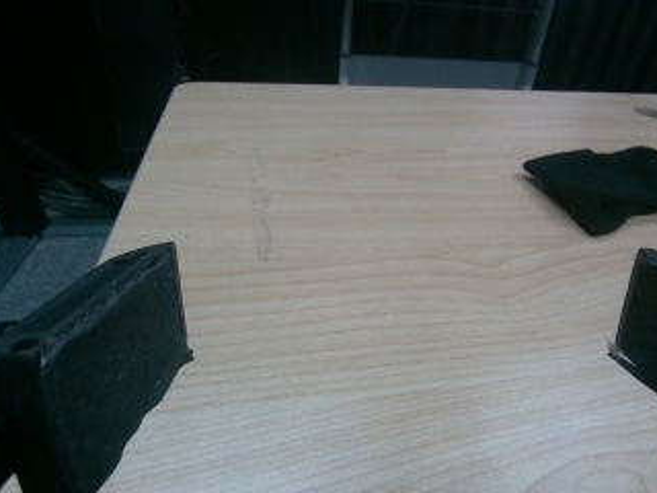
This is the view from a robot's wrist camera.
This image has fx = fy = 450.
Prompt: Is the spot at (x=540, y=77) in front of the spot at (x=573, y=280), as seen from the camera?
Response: Nope

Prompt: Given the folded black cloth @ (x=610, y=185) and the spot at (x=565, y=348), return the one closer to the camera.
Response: The spot at (x=565, y=348)

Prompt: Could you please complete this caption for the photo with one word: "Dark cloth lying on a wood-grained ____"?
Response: Table

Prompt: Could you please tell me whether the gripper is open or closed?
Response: The gripper is open, with its two fingers spread wide apart.

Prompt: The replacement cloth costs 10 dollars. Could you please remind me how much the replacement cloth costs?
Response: 10 dollars

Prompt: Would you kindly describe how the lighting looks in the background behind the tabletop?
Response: Very dark and dim

